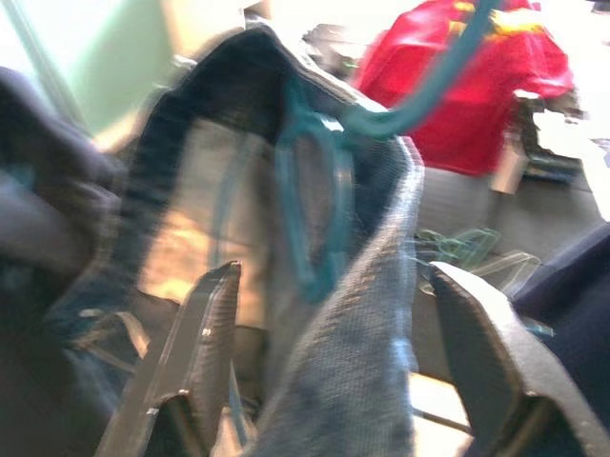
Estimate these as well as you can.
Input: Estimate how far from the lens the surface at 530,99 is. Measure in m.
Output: ~0.892m
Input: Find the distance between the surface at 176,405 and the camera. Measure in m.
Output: ~0.066m
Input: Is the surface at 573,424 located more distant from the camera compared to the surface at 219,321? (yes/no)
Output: no
